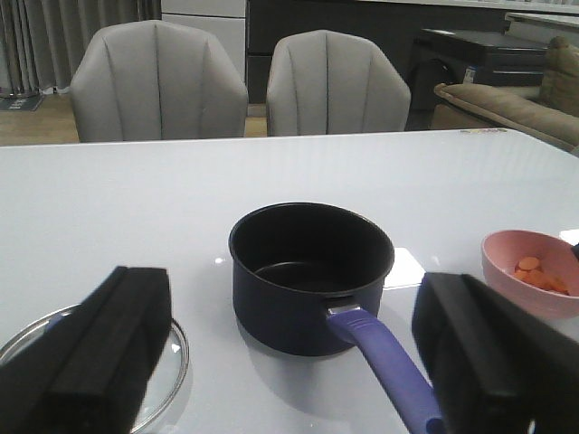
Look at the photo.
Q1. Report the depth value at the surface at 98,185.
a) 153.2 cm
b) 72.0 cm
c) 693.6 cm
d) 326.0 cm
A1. b

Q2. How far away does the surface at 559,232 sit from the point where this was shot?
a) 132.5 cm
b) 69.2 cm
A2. b

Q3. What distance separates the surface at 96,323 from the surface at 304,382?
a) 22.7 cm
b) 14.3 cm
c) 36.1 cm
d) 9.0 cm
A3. c

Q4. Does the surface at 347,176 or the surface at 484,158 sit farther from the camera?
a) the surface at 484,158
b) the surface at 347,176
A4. a

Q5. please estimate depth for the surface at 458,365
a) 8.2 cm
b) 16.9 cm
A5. a

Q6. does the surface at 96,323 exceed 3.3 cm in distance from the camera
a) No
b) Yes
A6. b

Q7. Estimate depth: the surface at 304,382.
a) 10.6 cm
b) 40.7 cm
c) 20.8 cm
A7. b

